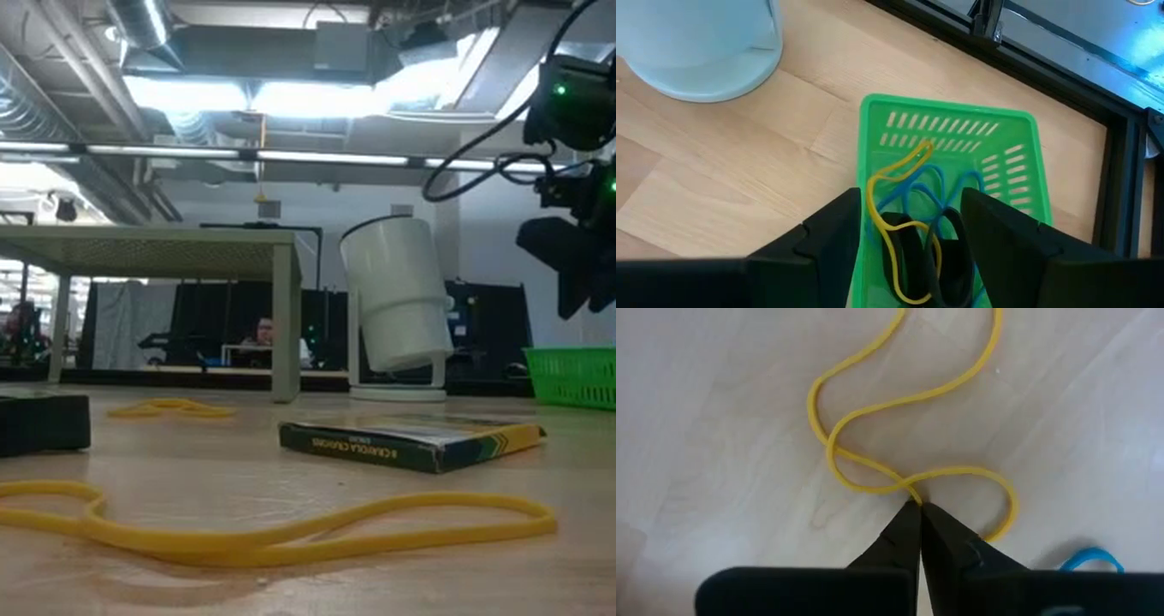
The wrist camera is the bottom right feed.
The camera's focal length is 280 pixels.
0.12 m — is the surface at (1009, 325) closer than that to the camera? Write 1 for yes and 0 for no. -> 1
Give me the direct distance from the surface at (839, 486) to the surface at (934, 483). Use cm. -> The distance from the surface at (839, 486) to the surface at (934, 483) is 3 cm.
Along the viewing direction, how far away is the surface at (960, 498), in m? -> The range from the camera to the surface at (960, 498) is 0.10 m.
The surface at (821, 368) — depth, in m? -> The camera is separated from the surface at (821, 368) by 0.09 m.
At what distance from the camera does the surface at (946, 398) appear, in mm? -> The depth of the surface at (946, 398) is 92 mm.
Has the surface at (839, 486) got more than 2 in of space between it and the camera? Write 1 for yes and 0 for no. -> 1
